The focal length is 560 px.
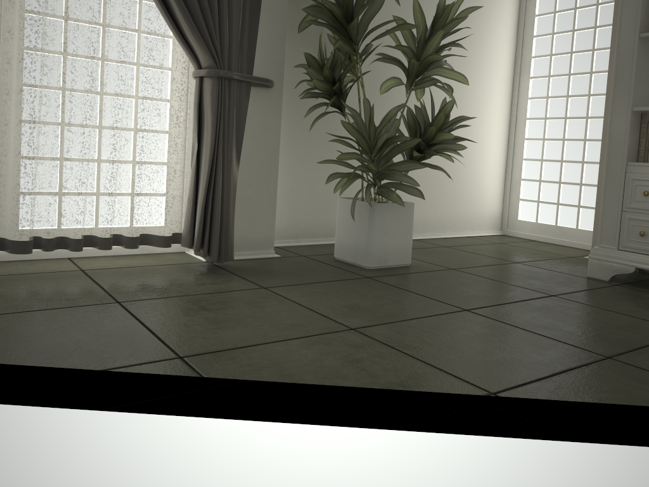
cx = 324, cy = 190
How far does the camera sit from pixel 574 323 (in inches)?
85.6

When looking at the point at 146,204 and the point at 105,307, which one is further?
the point at 146,204

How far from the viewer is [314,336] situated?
5.96 feet

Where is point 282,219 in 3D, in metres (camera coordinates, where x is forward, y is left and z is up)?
(3.54, 0.26, -0.18)

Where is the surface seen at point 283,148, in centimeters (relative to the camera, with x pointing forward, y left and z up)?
(350, 26, 27)

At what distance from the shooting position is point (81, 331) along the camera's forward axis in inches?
68.0

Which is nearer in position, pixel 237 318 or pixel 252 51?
pixel 237 318

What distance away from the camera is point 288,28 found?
11.3 feet

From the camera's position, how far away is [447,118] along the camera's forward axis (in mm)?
3217

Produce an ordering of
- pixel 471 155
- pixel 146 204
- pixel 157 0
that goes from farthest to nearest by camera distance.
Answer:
pixel 471 155, pixel 146 204, pixel 157 0

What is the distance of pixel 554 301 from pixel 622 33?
1564mm

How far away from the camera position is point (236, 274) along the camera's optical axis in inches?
104

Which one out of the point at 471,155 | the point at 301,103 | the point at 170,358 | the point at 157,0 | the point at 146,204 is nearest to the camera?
the point at 170,358

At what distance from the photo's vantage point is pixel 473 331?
1976 mm

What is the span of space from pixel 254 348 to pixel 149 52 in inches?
60.9

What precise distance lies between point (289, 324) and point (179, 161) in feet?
3.98

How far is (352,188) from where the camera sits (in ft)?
12.6

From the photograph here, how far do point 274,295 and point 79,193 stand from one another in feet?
3.19

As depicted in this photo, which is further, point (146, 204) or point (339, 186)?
point (339, 186)

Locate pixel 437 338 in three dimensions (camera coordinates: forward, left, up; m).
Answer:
(1.87, -0.38, -0.50)

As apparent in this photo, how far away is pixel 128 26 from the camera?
2509mm

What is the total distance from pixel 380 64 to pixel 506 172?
5.42 feet

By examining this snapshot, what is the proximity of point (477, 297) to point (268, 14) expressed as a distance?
1.81 meters
